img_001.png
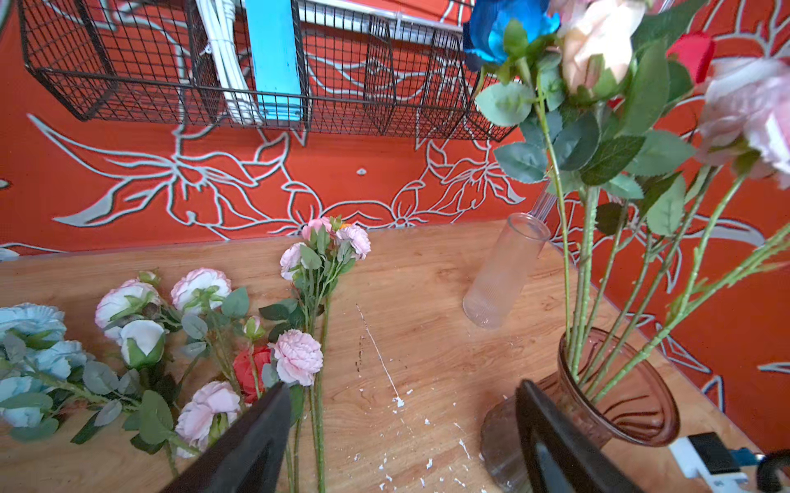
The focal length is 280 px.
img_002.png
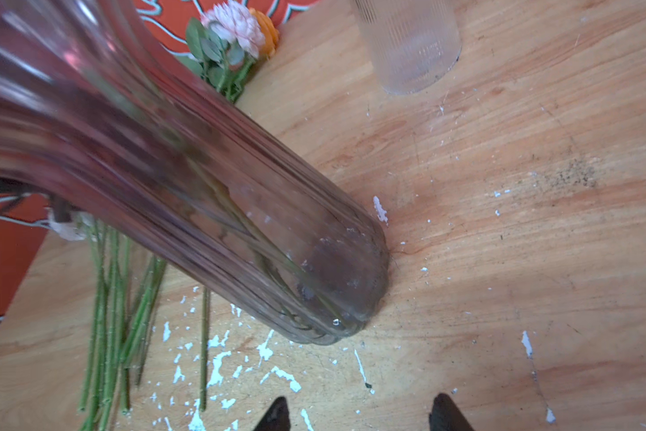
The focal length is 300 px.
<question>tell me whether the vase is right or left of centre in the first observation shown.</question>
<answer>right</answer>
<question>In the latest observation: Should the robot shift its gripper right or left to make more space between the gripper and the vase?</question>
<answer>right</answer>
